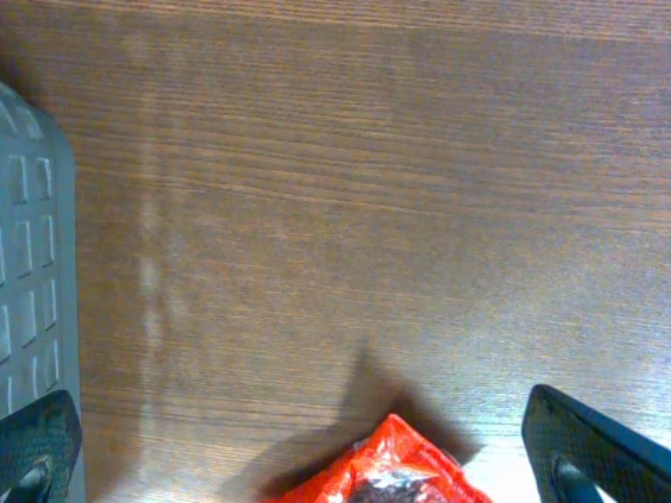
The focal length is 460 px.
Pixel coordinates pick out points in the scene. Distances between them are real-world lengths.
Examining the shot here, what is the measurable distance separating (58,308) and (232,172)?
0.13 m

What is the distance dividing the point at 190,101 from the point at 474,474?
12.04 inches

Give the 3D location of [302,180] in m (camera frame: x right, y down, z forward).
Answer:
(-0.020, -0.043, 0.278)

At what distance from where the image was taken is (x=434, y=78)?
10.46 inches

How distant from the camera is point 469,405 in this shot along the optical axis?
30.3 cm

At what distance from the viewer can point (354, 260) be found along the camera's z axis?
28.6cm

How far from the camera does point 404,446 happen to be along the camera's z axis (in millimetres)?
272

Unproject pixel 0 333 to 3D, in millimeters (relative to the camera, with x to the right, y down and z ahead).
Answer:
(-154, 38, 197)

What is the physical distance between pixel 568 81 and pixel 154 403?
33.0 centimetres

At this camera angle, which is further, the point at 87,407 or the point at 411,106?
the point at 87,407

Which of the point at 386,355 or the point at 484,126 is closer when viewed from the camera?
the point at 484,126

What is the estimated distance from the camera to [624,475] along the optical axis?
7.0 centimetres

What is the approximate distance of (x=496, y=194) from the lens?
0.28 m

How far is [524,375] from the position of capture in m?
0.30

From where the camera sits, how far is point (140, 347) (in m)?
0.30

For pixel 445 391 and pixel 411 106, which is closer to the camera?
pixel 411 106

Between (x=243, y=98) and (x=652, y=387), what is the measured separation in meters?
0.31

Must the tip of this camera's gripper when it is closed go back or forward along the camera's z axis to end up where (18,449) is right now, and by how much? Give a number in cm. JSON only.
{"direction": "back", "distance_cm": 2.3}

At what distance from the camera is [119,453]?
1.035 ft

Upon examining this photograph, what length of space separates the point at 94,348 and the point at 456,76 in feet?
0.95

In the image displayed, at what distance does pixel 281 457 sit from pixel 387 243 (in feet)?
0.55

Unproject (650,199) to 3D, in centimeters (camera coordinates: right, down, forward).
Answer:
(18.4, -3.1, 27.6)

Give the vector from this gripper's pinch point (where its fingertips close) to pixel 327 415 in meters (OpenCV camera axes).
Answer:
(0.002, 0.077, 0.211)

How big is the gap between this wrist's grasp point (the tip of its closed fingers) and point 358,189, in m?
0.20

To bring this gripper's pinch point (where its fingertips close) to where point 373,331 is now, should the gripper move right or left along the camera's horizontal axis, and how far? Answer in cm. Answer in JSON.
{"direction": "right", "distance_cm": 3.2}
